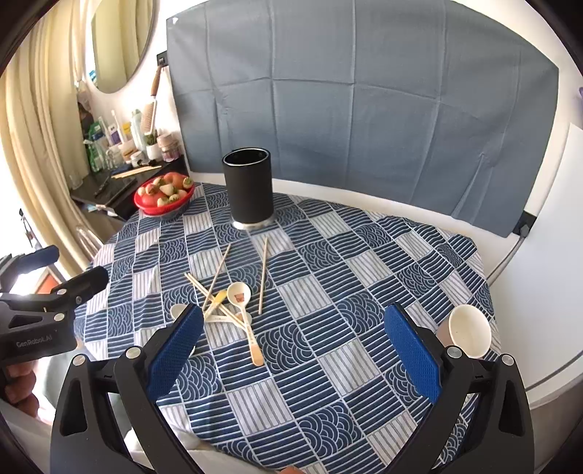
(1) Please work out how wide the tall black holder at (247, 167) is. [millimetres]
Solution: Around 98 millimetres
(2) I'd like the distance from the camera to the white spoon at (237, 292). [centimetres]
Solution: Around 38.4 centimetres
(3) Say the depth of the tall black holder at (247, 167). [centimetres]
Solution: Around 41.7 centimetres
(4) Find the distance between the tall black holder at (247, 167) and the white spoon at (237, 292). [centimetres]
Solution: Around 23.8 centimetres
